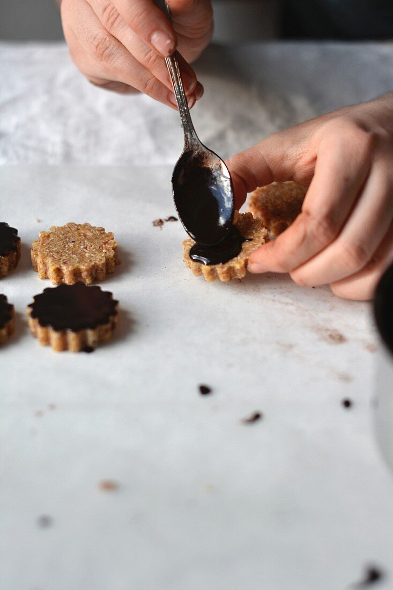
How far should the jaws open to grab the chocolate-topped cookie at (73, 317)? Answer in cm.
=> 4.2 centimetres.
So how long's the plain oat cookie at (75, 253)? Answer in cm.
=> 4.5 centimetres.
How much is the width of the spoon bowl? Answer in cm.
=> 3.1 centimetres.
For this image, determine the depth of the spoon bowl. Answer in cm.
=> 46.8 centimetres.
